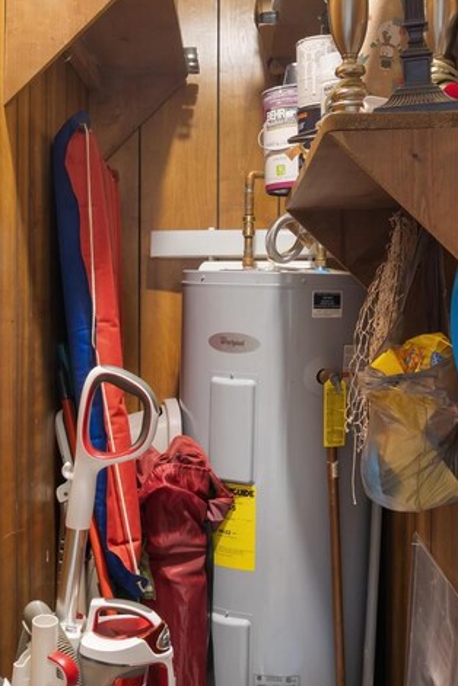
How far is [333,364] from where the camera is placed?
76.3 inches

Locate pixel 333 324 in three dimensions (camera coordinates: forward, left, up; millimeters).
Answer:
(1930, -248, 46)

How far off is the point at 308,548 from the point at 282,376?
16.0 inches

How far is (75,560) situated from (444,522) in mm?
659

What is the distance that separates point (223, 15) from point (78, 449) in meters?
1.41

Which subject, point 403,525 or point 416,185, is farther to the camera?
point 403,525

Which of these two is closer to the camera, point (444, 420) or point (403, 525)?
point (444, 420)

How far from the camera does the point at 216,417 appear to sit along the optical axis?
197 centimetres

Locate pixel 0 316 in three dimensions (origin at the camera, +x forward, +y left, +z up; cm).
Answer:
(146, 40, 5)

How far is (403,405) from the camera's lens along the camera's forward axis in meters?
1.16

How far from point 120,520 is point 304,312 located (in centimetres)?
63

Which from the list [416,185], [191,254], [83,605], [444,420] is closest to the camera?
[416,185]

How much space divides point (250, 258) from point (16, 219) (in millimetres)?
716

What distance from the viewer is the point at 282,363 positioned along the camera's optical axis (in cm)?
192

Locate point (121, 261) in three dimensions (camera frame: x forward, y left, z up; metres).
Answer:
(2.28, 0.30, 0.23)

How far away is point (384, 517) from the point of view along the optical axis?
2.14 metres

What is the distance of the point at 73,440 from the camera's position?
1886 mm

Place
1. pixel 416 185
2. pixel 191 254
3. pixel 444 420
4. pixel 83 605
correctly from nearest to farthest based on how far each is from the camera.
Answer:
pixel 416 185 < pixel 444 420 < pixel 83 605 < pixel 191 254

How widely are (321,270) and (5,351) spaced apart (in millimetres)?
819

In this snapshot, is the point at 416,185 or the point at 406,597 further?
the point at 406,597

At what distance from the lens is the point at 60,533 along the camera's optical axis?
2044mm

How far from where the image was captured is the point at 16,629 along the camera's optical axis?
1.63 metres

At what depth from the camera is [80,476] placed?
1471 millimetres
